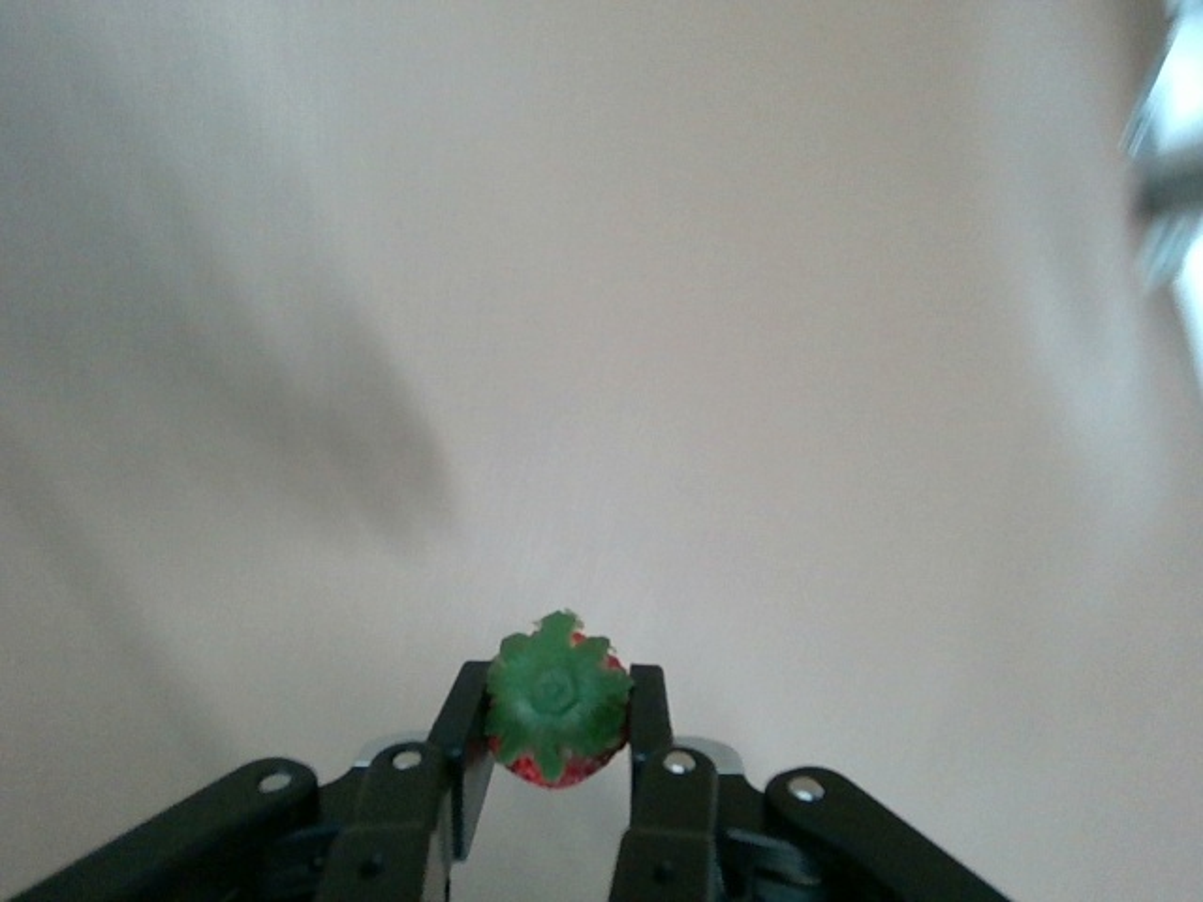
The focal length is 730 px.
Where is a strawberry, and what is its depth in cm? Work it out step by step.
Pixel: (555, 705)
Edge pixels: (515, 634), (593, 771)
Apparent span = sqrt((593 - 515)^2 + (771 - 634)^2) = 158 px
Real span: about 3.0 cm
Distance = focal length * real span / apparent span = 730 * 3.0 / 158 = 13.9 cm
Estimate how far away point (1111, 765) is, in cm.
37.5
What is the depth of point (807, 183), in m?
0.28
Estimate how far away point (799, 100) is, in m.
0.28
